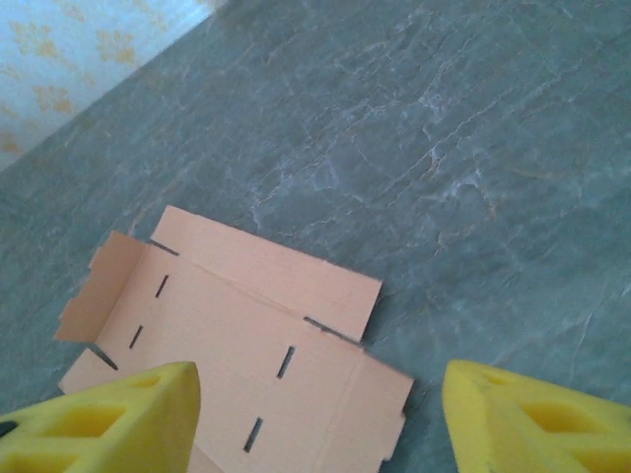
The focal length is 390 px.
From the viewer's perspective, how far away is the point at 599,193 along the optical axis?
0.181 meters

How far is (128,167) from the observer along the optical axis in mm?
432

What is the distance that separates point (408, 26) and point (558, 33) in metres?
0.106

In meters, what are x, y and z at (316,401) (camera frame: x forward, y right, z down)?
(0.213, -0.001, 0.093)

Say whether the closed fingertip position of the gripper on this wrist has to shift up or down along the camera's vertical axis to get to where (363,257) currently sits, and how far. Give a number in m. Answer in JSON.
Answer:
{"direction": "up", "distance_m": 0.020}

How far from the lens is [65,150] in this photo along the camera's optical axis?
1.806 feet

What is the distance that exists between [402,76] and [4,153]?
684mm

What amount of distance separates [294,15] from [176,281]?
0.917 ft

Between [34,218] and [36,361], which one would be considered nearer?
[36,361]

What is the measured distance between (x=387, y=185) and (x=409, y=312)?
83 millimetres

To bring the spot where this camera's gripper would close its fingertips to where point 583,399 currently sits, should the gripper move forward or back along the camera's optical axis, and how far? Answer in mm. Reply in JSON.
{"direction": "back", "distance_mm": 23}

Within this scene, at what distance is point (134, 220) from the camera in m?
0.383

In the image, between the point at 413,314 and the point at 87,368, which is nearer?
the point at 413,314

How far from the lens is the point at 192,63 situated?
0.451 meters

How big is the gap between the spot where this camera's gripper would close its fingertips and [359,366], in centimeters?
12.2

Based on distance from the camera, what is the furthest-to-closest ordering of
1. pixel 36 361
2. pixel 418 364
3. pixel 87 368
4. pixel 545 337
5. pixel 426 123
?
pixel 36 361 > pixel 87 368 > pixel 426 123 > pixel 418 364 > pixel 545 337

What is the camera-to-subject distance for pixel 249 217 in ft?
0.980

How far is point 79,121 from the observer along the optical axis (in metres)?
0.567

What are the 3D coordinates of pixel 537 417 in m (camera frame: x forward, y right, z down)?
(0.072, 0.041, 0.035)

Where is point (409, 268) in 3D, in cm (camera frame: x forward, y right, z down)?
(21.6, 5.1, 2.0)

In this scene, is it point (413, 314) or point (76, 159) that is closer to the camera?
point (413, 314)

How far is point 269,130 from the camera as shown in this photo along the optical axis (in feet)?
1.077

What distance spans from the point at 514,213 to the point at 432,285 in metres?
0.056

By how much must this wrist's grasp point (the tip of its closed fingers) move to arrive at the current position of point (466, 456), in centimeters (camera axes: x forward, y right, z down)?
(-1.2, 3.1, 1.2)

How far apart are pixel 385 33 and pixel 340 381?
0.258 meters

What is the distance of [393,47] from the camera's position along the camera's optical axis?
29.0 cm

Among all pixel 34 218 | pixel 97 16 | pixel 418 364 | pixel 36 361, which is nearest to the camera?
pixel 418 364
